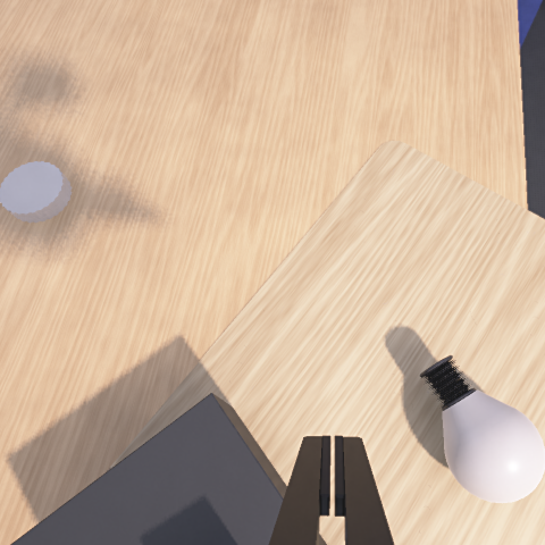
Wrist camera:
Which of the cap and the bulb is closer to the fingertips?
bulb
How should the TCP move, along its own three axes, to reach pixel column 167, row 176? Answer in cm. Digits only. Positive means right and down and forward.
-14.5, -6.3, 29.5
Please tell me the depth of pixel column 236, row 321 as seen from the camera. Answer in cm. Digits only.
33.7
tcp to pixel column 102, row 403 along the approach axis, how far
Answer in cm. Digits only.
18.3
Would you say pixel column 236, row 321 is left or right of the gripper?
left
